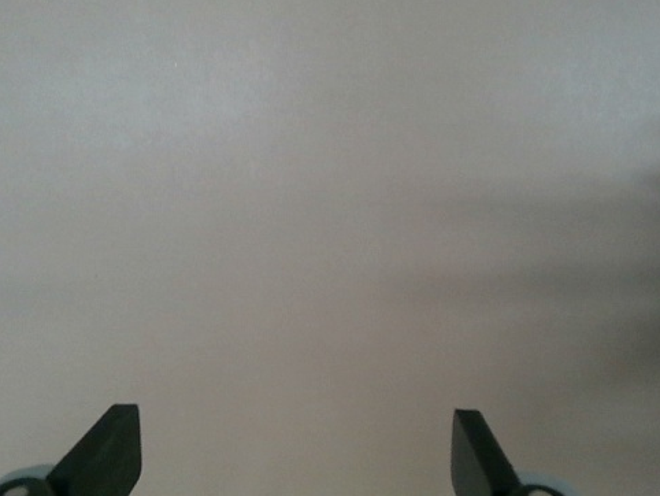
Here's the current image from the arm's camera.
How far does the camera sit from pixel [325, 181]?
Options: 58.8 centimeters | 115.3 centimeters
58.8 centimeters

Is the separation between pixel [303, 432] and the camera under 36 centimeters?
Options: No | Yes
No

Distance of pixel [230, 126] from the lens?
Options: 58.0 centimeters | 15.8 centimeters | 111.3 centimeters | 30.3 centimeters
58.0 centimeters

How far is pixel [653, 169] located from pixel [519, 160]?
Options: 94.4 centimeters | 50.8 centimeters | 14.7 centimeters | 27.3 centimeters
14.7 centimeters

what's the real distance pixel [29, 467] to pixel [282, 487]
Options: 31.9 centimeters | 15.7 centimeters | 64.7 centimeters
31.9 centimeters

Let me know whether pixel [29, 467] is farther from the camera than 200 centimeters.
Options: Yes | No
No

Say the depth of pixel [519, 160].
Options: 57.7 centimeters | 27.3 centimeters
57.7 centimeters

